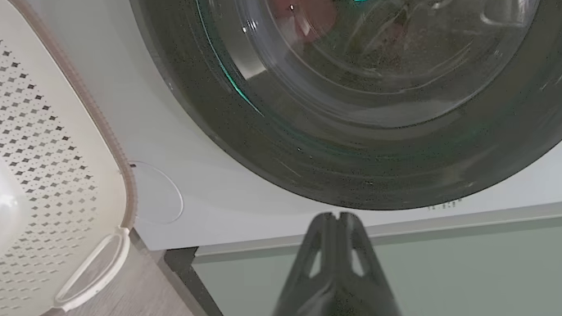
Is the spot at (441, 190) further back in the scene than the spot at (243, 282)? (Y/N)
N

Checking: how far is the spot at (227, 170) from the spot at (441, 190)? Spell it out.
Eleven inches

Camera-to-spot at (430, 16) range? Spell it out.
Sixteen inches

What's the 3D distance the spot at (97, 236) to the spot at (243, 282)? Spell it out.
Eleven inches

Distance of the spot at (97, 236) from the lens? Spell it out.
Twenty inches

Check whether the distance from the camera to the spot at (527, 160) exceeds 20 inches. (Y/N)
N

